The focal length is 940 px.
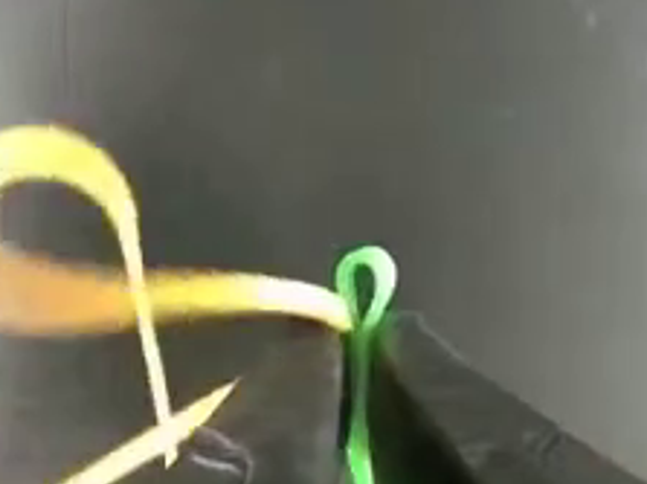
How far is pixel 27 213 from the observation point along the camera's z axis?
5.99 inches

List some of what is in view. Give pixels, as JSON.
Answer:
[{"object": "green band", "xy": [364, 444]}]

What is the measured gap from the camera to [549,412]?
174mm

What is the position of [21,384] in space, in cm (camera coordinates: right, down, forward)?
(-4.9, 2.3, 15.3)

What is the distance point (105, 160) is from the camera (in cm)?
15.5

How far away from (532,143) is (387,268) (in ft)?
0.116

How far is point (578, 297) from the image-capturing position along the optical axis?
0.575ft

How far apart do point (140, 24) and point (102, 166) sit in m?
0.025

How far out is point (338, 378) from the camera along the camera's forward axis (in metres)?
0.088

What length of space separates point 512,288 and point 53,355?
0.265ft

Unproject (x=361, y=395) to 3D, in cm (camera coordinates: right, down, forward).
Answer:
(0.4, 1.7, 10.3)

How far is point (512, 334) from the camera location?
172mm

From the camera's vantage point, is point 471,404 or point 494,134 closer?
point 471,404

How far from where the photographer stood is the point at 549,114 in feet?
0.569

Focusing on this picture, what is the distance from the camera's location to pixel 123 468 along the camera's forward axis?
0.514 ft

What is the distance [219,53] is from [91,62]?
21 mm

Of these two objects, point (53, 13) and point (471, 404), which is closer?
point (471, 404)

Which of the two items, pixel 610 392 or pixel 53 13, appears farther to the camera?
pixel 610 392
